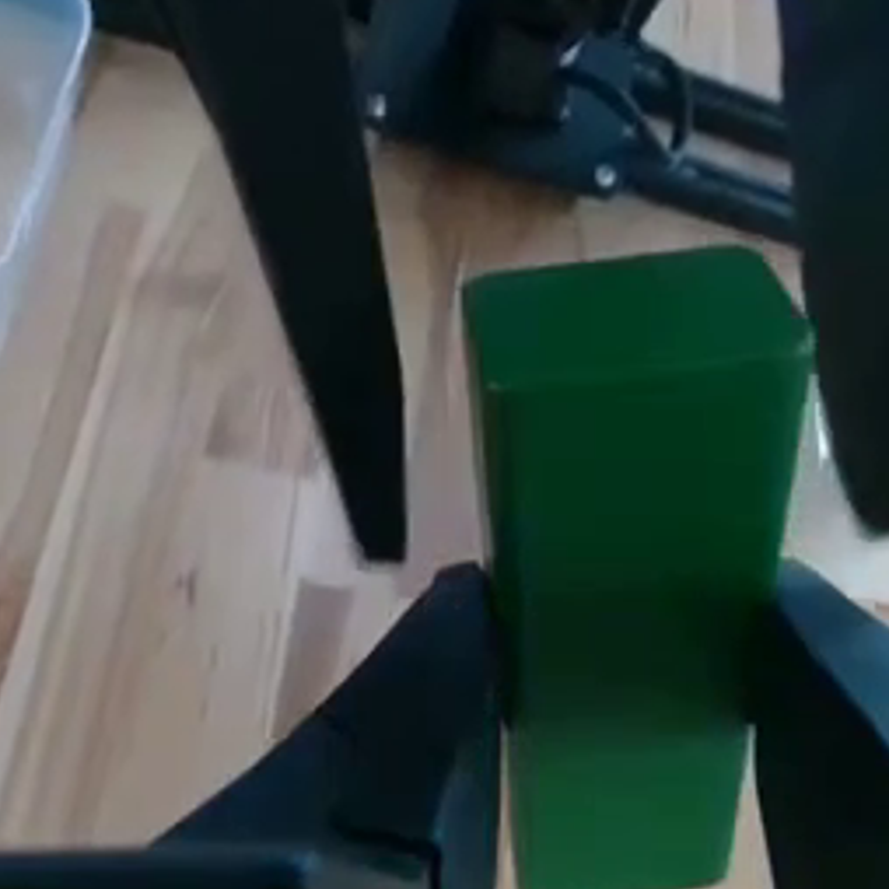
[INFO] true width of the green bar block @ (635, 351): 2.3 cm
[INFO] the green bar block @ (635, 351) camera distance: 8.1 cm
